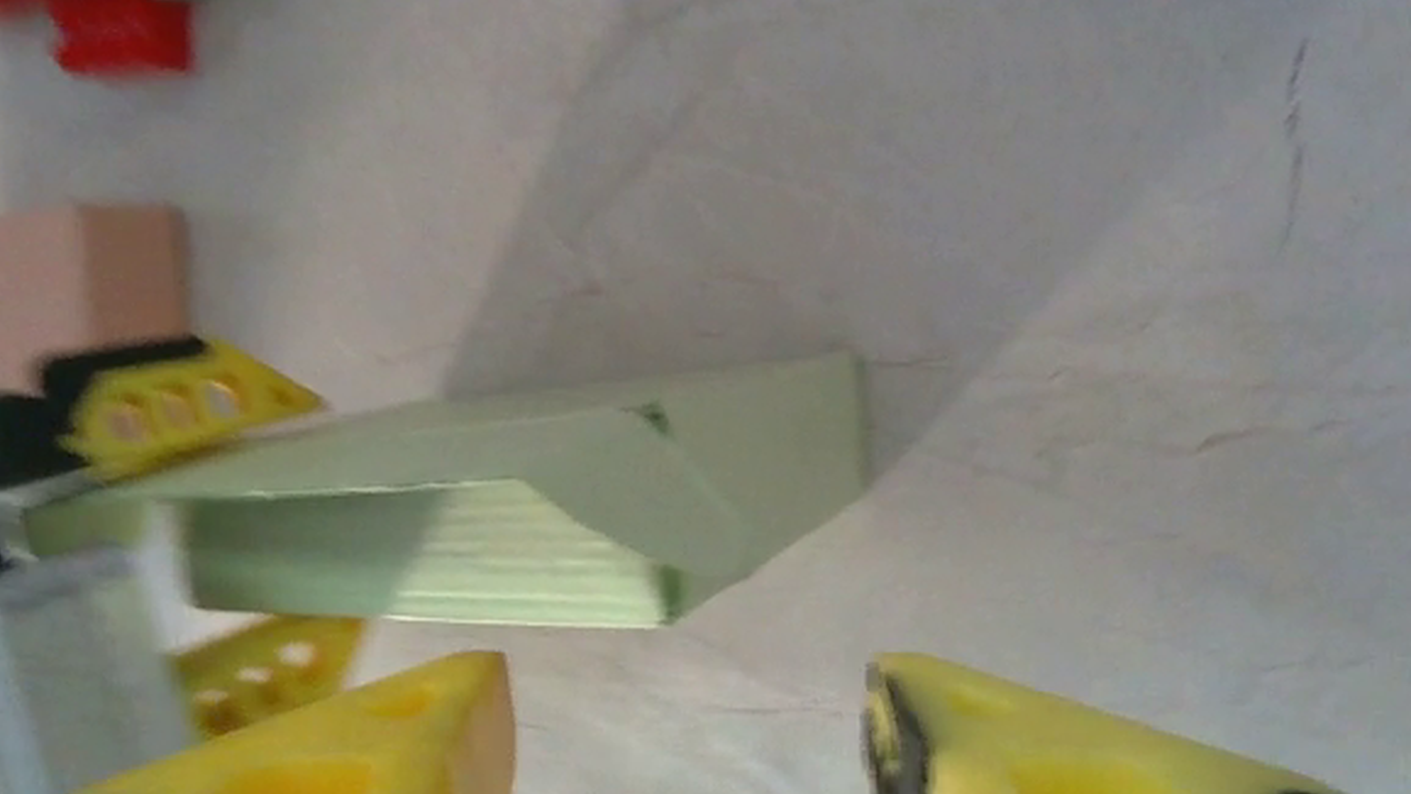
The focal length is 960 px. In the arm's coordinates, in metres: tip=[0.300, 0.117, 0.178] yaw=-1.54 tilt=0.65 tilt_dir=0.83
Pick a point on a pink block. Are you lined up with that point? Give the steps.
Pink block: at (35, 296)
Spot straight below the gripper: (1007, 465)
Gap right in the image ≈ -0.371 m
Gap up in the image ≈ 0.050 m
Image right, in the arm's axes = (cos(yaw), sin(yaw)) = (cos(-1.54), sin(-1.54)) = (0.031, -1.000)
Image up, in the arm's axes = (-sin(yaw), cos(yaw)) = (1.000, 0.031)
Move = gap right × image right + gap up × image up = -0.371 × (0.031, -1.000) + 0.050 × (1.000, 0.031) = (0.038, 0.373) m
Goal = tip + move = (0.300, 0.117) + (0.038, 0.373) = (0.338, 0.490) m
Length of the move = √(0.038² + 0.373²) = 0.375 m
Lined up (within 0.02 m)? 0.375 ≥ 0.02, so no
